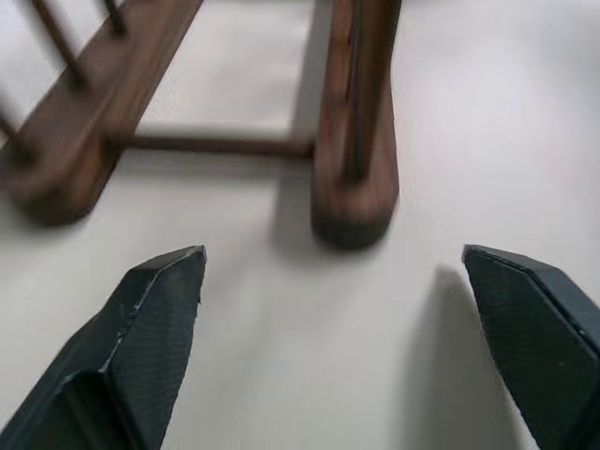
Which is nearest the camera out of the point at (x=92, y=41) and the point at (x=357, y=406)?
point at (x=357, y=406)
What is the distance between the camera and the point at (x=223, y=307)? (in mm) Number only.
100
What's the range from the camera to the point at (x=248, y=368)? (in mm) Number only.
92
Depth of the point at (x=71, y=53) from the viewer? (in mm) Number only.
124
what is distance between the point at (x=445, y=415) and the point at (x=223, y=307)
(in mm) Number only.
61
